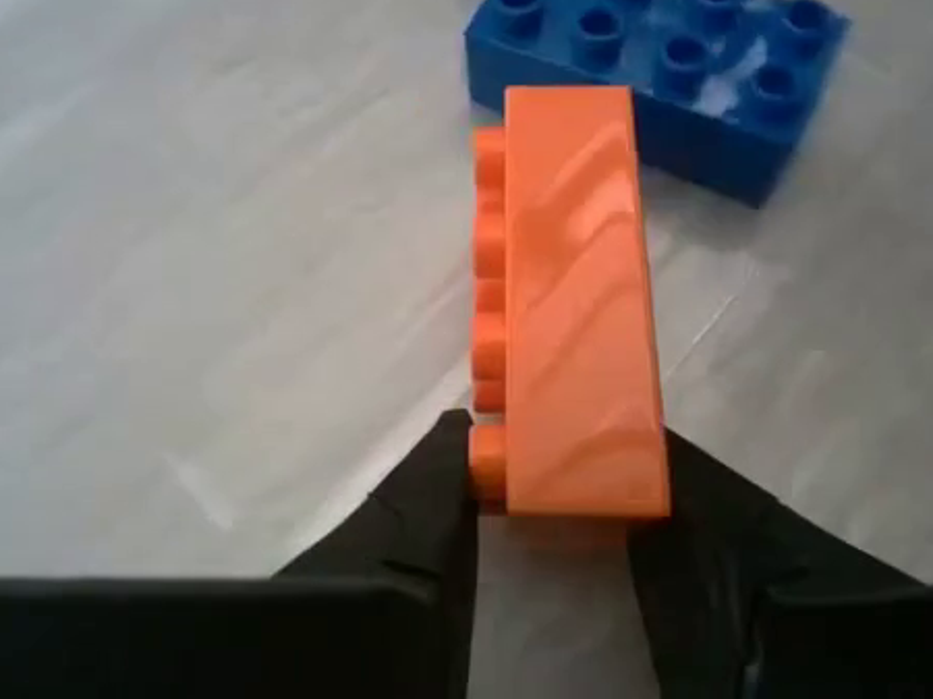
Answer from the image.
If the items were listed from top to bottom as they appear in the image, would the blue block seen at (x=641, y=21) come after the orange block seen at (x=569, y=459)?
no

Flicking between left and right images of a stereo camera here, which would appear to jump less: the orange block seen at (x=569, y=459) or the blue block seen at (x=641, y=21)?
the blue block

